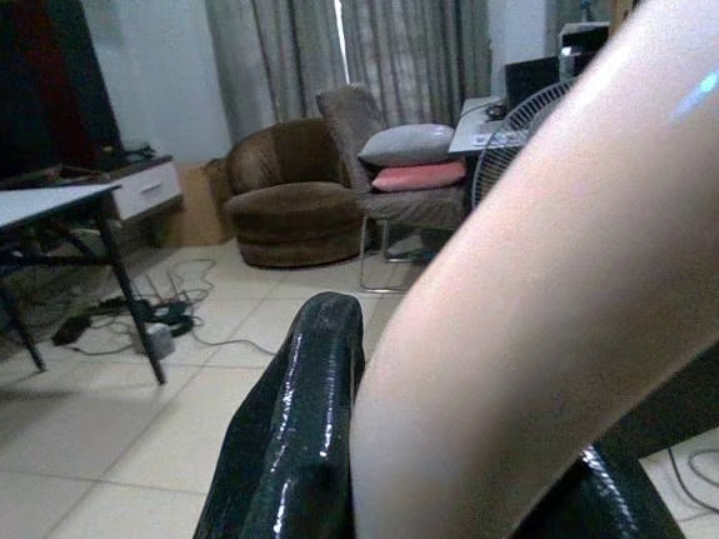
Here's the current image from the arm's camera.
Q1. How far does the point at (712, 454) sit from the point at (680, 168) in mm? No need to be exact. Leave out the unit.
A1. 1225

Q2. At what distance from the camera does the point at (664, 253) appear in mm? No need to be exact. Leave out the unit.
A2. 62

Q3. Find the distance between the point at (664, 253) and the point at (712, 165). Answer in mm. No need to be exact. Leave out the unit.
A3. 11

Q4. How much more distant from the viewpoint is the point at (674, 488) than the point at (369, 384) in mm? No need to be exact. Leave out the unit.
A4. 900

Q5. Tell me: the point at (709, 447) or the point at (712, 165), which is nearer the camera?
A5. point at (712, 165)

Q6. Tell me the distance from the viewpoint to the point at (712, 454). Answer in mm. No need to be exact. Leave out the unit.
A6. 1014

